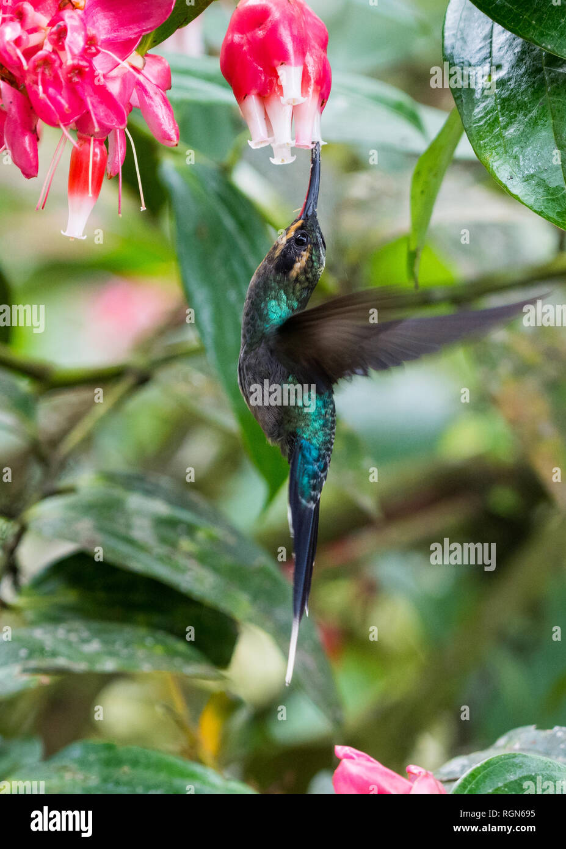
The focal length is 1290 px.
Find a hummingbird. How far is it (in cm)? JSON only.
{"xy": [322, 363], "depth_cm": 30.6}
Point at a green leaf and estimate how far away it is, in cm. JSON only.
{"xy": [222, 282], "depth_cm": 39.4}
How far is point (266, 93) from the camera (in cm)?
29.8
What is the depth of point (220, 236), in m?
0.402
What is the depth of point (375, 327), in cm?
28.9
